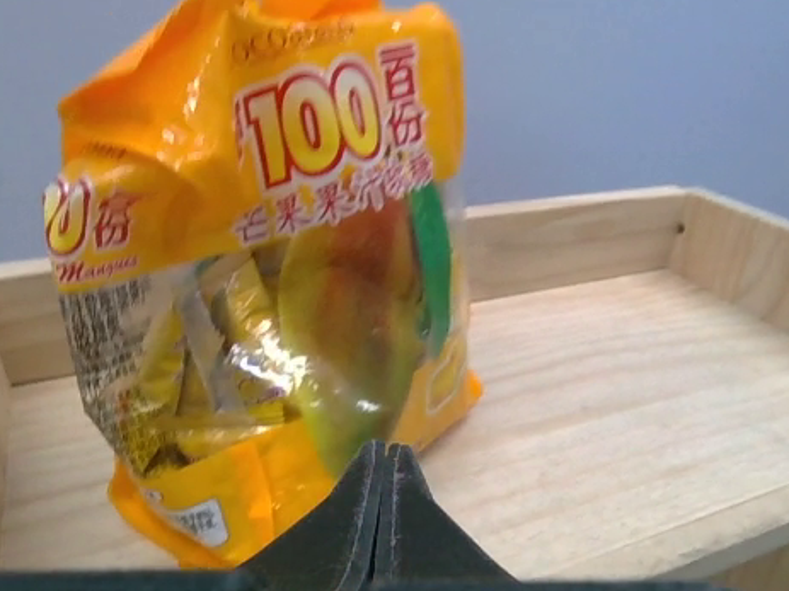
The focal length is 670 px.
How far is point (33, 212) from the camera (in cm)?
33.3
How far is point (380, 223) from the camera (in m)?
0.193
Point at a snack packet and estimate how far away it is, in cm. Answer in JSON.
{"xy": [254, 212], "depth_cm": 17.1}
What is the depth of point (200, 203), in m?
0.160
